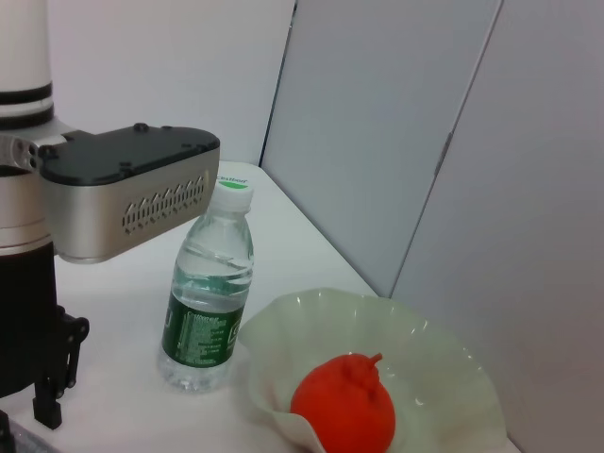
1. What's the camera depth reading for the fruit plate near [444, 363]?
(A) 32.9 inches
(B) 20.5 inches
B
2. Camera distance of the spot at [162, 58]?
(A) 32.6 inches
(B) 96.4 inches
(C) 56.0 inches
A
3. Please estimate how far the spot at [162, 58] lies from the fruit plate near [444, 363].
(A) 22.9 inches
(B) 11.3 inches
A
4. How much is the distance from the spot at [28, 374] to the spot at [507, 341]?
(A) 4.9 inches
(B) 15.4 inches
(C) 8.7 inches
(D) 2.8 inches
B
5. Do you think the spot at [176, 427] or the spot at [28, 374] is closer to the camera?
(A) the spot at [176, 427]
(B) the spot at [28, 374]
B
